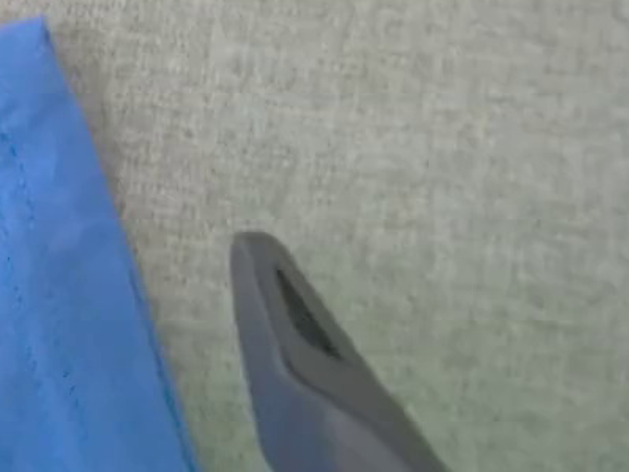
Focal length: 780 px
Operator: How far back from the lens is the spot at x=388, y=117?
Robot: Roughly 5.0 inches.
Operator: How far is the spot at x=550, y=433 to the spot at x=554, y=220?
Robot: The distance is about 1.2 inches.
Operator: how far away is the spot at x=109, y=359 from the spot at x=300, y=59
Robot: Approximately 2.2 inches.
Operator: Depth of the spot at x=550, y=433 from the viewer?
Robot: About 5.0 inches from the camera.
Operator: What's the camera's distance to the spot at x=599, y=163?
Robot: I'd estimate 5.1 inches.
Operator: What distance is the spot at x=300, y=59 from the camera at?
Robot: Its depth is about 4.9 inches.
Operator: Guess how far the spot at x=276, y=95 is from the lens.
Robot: It's roughly 4.9 inches from the lens.
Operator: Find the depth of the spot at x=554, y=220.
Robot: Around 5.1 inches.
